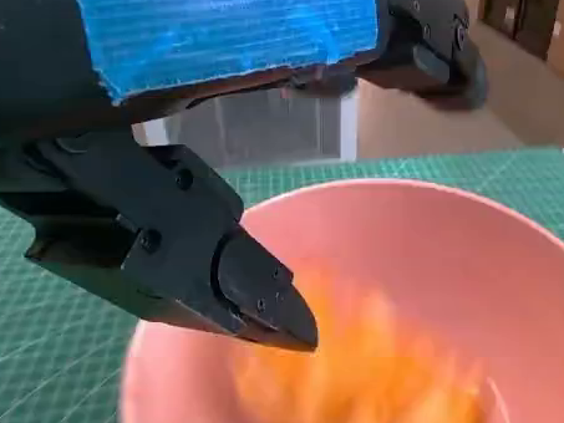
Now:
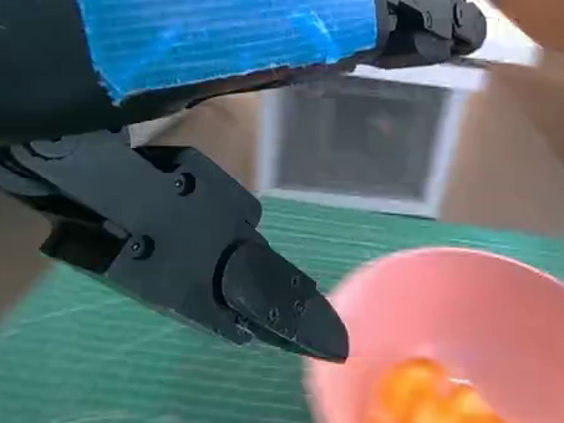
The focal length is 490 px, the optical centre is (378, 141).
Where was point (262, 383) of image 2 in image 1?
[113, 408]
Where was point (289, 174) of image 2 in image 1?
hidden
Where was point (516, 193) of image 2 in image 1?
[432, 130]
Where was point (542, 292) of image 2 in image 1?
[443, 206]
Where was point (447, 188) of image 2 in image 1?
[363, 140]
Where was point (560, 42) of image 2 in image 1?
out of view
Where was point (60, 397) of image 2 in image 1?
out of view
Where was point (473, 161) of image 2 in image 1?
[385, 108]
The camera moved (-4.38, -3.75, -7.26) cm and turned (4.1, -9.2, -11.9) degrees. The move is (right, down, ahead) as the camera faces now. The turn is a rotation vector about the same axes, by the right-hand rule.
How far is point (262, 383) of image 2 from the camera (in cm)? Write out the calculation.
In image 1: (113, 408)
Lens distortion: small
With the camera's turn undone = (113, 408) rotated by (-4.1, 9.2, 11.9) degrees = (150, 381)
Disparity in x = 150 − 262 = -112 px
Pixels from centre = 150 − 378 = -228 px
Depth = (focal length × move right − pixels from centre × move ahead) ÷ disparity = (490 × (-4.38) − (-228) × (-7.26)) ÷ (-112) = (-2146.2 − 1655.28) ÷ (-112) = -3801.48 ÷ (-112) = 33.9 cm
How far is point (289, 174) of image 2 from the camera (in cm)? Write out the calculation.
In image 1: hidden, so can't triangulate
Depth by eye ≈ 162.1 cm
